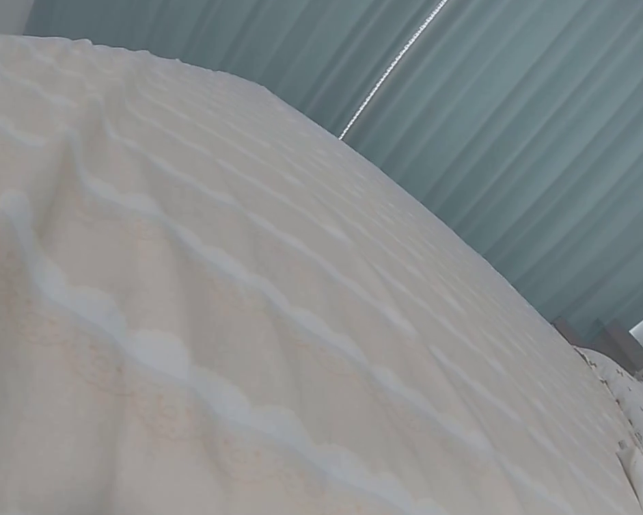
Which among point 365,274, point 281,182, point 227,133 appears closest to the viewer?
point 365,274

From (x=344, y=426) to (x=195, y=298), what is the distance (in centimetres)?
8.7

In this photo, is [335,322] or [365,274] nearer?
[335,322]

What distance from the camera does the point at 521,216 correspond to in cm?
143.9

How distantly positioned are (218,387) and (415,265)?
1.185ft

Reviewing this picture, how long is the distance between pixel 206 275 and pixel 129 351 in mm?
64

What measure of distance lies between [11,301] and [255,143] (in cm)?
37.8

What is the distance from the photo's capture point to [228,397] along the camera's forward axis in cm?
11.8

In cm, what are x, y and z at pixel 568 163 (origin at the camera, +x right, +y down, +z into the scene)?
(100.1, -43.6, 132.5)

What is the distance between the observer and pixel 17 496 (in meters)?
0.052

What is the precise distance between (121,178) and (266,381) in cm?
14.7

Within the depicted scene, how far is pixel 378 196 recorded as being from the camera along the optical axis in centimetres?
68.0

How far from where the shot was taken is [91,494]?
0.064m

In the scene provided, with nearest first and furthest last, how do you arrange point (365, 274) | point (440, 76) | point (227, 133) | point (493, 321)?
point (365, 274)
point (227, 133)
point (493, 321)
point (440, 76)

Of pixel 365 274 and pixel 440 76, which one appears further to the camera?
pixel 440 76

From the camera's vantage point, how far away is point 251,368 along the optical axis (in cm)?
13.6

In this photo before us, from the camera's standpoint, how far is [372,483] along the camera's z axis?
124mm

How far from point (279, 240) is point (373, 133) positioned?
1.287m

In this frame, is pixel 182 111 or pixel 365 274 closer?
pixel 365 274

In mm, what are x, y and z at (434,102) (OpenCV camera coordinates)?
(426, -608, 1342)

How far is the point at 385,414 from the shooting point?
0.166 metres

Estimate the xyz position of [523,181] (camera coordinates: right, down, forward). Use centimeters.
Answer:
(82.2, -34.6, 138.8)

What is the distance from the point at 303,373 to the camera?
0.503 feet
